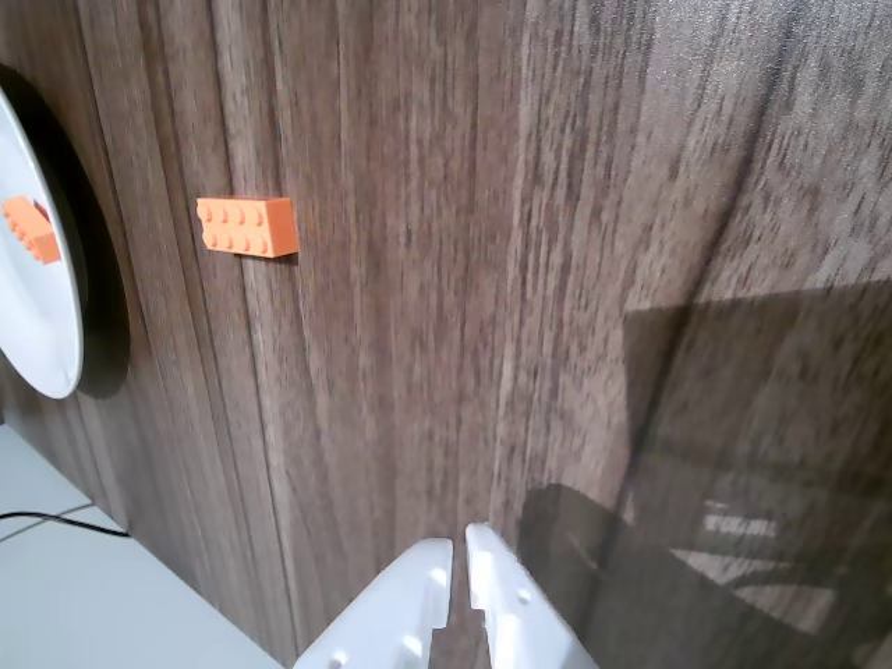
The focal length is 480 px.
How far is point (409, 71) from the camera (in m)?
0.115
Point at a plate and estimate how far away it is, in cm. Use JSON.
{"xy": [36, 300], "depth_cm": 31.5}
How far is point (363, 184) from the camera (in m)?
0.134
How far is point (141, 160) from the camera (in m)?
0.196
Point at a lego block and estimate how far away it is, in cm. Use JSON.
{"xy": [248, 225], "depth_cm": 15.2}
